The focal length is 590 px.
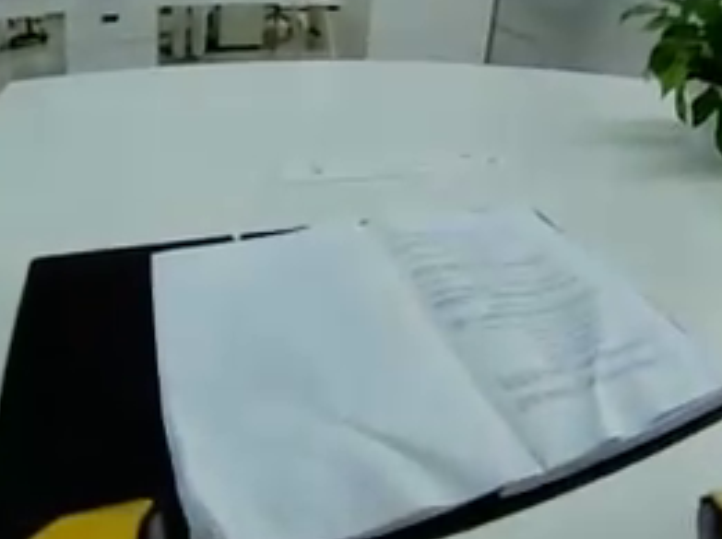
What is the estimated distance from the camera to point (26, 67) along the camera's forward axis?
12.434 feet

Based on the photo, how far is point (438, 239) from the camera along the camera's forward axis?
1.633ft

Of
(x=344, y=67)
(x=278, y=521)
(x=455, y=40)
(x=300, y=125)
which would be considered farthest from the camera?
(x=455, y=40)

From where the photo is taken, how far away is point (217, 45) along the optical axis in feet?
15.058

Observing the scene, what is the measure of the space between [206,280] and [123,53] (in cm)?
206.1

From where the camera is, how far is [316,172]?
640 mm

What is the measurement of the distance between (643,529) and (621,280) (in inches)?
9.78

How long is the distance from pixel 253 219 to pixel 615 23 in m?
2.987

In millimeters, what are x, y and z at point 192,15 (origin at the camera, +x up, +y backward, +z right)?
(2031, -4279, -1419)

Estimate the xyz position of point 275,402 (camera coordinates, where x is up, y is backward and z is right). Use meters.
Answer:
(-0.077, -0.333, -0.051)

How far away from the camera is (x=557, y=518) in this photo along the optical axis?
0.272 metres

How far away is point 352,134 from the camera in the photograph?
756mm

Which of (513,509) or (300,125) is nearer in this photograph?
(513,509)

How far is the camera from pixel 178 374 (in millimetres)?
349

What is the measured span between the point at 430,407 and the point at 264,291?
0.527 feet

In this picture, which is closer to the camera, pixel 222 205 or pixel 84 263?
pixel 84 263

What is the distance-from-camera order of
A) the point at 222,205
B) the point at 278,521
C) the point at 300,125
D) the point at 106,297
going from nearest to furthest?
1. the point at 278,521
2. the point at 106,297
3. the point at 222,205
4. the point at 300,125

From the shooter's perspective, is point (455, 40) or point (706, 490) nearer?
point (706, 490)

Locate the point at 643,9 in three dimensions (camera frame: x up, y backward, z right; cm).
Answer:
(41.2, -77.5, 43.8)

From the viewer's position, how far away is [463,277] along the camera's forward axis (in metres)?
0.449

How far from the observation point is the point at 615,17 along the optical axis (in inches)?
108.98

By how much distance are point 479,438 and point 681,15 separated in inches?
34.60

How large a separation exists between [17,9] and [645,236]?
2.561 m
